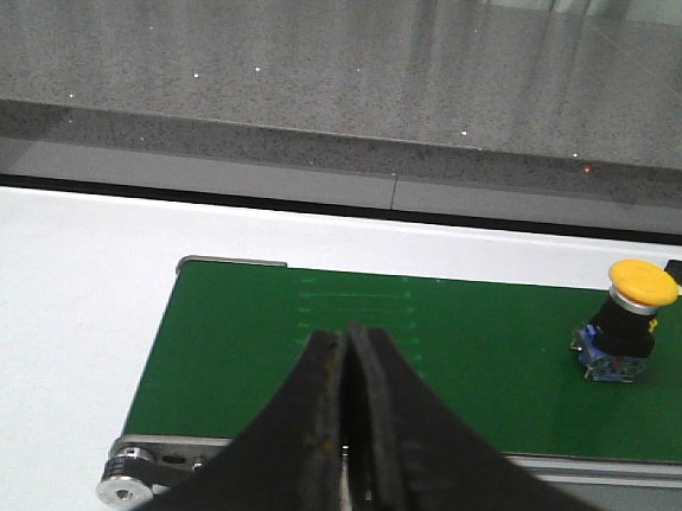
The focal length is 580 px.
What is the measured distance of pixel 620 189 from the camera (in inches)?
23.27

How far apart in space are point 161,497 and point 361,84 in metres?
0.66

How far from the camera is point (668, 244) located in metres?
0.64

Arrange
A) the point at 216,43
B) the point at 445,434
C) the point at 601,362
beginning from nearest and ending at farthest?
the point at 445,434 → the point at 601,362 → the point at 216,43

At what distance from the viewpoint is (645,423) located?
0.35 metres

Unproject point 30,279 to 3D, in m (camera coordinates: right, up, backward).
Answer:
(-0.260, -0.020, -0.492)

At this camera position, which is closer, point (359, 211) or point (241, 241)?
point (241, 241)

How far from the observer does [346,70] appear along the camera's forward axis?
70.9cm

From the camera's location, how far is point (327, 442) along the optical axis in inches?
3.03

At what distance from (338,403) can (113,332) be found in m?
0.40

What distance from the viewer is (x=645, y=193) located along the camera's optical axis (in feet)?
1.95

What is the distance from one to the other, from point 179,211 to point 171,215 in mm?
11

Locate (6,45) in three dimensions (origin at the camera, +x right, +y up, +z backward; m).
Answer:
(-0.378, 0.237, -0.657)

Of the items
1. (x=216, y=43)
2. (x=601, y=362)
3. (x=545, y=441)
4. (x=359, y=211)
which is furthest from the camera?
(x=216, y=43)

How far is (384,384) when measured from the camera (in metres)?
0.10

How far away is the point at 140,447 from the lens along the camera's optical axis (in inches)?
11.98

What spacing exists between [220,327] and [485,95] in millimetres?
466

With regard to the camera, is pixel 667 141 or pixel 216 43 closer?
pixel 667 141

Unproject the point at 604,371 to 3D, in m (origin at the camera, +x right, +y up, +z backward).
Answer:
(0.163, -0.072, -0.365)

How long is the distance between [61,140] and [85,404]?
294 mm

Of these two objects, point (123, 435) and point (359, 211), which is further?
point (359, 211)

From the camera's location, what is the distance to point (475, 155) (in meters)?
0.57

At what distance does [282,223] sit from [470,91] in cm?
28.5
